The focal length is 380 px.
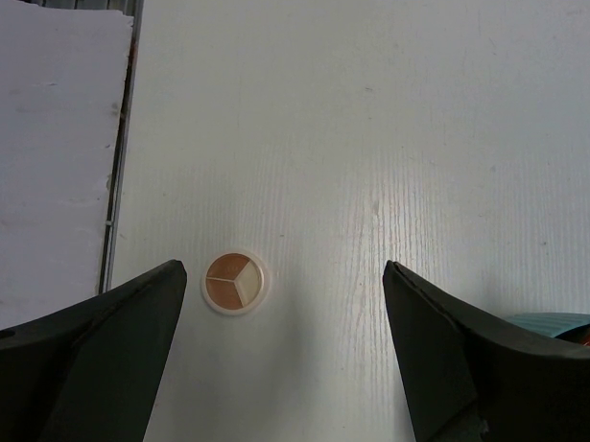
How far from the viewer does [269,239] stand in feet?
0.977

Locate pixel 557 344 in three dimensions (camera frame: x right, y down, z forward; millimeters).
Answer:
(52, 24, 72)

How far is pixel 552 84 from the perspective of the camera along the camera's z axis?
1.030ft

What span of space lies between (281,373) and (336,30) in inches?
11.40

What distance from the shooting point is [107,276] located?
295 mm

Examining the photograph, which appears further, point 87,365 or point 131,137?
point 131,137

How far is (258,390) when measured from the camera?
0.908 ft

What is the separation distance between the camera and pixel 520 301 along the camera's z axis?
28.3cm

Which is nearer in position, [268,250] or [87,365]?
[87,365]

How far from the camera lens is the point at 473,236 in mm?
293

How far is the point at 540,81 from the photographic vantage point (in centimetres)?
31.5

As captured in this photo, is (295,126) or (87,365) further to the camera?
(295,126)

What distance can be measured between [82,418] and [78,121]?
30.1cm

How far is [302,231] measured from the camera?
298 millimetres

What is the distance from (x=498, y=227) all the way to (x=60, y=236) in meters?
0.348

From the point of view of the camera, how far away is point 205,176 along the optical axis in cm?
30.9

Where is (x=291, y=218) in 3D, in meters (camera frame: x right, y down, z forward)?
(-0.003, -0.002, 0.300)

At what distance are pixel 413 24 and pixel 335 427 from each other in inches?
13.27

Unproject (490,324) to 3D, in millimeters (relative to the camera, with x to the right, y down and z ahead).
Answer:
(46, 24, 86)

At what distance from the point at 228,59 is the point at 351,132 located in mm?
125

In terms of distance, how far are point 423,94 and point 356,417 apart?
10.36 inches
